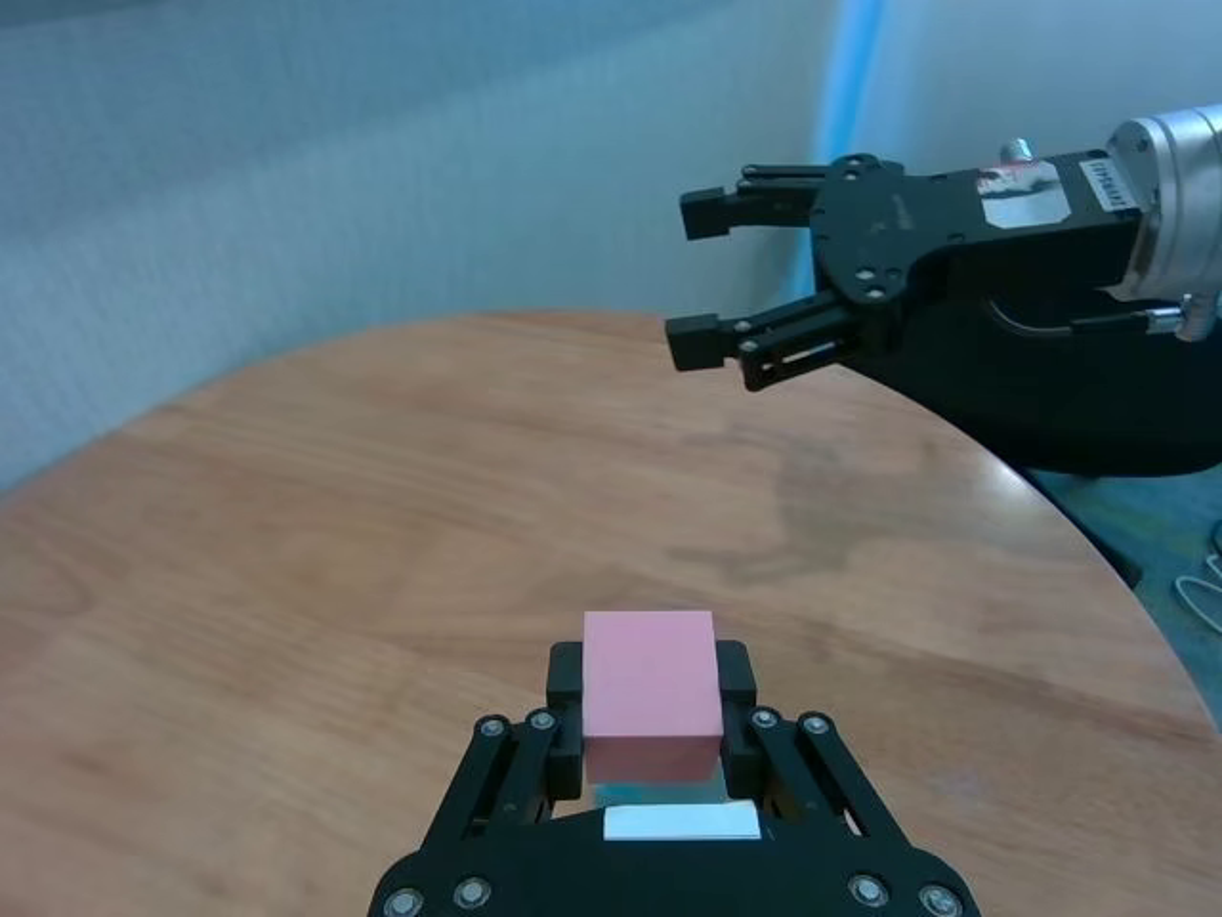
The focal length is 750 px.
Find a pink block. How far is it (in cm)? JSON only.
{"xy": [652, 698], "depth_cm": 15.9}
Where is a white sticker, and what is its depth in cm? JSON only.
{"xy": [1114, 195], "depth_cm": 23.7}
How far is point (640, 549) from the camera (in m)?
0.369
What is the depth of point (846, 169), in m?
0.279
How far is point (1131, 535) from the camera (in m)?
1.380
